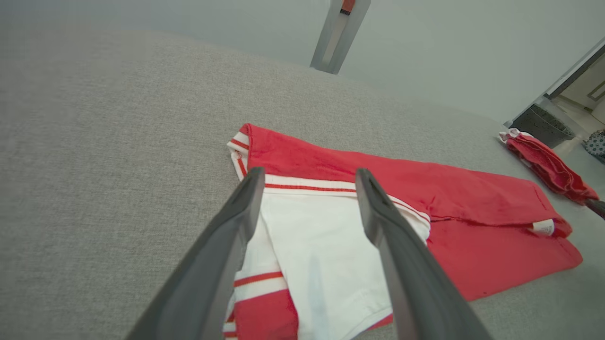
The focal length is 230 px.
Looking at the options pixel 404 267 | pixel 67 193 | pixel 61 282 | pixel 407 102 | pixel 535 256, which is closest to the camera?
pixel 404 267

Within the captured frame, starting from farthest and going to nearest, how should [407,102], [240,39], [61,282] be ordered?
[240,39] > [407,102] > [61,282]

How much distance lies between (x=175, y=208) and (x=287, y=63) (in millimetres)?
315

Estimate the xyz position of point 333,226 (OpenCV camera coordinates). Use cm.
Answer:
(2.5, 5.3, 18.5)

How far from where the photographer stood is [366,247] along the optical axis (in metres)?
0.183

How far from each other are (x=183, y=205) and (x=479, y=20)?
932 mm

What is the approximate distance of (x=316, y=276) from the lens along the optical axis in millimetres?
156

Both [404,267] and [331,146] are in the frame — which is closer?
[404,267]

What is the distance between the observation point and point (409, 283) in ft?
0.200

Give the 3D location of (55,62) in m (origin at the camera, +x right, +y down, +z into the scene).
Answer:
(-0.267, -0.106, 0.229)

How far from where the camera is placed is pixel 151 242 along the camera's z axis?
152 mm

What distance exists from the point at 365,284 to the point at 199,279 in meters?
0.145

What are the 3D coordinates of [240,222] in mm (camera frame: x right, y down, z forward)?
(-20, 19, 72)

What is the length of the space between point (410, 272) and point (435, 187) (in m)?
0.241

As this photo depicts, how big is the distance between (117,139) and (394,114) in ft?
1.194

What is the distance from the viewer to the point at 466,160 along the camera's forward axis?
1.144 ft

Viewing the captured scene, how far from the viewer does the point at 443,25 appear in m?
0.670

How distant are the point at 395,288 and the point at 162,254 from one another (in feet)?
0.492

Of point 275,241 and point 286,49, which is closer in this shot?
point 275,241

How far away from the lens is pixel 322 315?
0.143 m

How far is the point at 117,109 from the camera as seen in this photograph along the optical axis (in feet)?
0.693

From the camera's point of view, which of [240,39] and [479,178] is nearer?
[479,178]

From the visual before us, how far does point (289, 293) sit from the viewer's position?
0.141 metres
